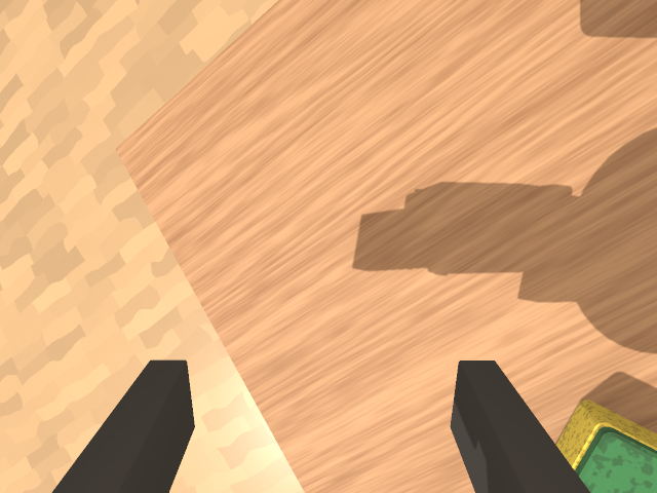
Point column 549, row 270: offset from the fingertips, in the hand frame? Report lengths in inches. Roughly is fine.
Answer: 3 right, 0 up, 2 forward
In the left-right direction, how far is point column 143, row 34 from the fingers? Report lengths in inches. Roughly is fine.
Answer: 4 left
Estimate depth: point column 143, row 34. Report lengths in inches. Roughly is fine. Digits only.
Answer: 8
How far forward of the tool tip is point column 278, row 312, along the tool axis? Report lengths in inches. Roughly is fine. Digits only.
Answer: 3
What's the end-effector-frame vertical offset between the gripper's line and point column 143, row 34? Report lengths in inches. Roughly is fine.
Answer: 4 up
